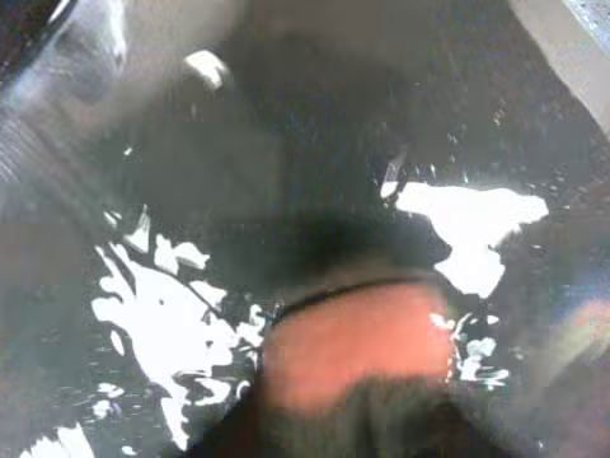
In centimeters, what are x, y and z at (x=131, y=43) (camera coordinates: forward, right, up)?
(8.7, -3.5, 3.7)

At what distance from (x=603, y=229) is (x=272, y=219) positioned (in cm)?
7.4

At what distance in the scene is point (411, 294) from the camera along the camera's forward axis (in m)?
0.085

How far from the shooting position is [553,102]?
8.1 centimetres

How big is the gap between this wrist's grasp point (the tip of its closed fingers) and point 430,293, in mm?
28

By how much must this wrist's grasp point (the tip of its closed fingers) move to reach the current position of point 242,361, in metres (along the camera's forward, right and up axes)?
(0.003, -0.023, 0.003)

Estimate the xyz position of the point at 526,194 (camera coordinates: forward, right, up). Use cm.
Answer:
(8.6, 4.9, 0.8)

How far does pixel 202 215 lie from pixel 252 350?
0.033m

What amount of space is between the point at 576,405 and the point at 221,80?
115mm

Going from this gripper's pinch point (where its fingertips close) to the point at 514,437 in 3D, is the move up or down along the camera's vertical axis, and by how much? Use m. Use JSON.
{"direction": "down", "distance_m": 0.021}

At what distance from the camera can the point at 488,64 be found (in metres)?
0.081

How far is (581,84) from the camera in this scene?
3.14 inches

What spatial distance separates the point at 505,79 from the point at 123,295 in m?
0.097

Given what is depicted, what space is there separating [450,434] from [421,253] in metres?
0.039

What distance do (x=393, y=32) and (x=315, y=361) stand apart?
6.6 cm

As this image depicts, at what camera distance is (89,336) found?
10.4 cm

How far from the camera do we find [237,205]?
88 mm

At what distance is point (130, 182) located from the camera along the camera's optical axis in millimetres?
94

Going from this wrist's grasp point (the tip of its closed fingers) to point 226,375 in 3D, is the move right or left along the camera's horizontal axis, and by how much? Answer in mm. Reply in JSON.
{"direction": "left", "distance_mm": 27}

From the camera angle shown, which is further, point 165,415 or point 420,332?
point 165,415

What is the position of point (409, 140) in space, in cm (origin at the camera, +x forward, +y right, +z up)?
(8.6, 2.2, 1.9)

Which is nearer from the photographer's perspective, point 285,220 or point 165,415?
point 285,220

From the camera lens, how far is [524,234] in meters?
0.088

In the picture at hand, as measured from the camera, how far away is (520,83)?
0.266 ft
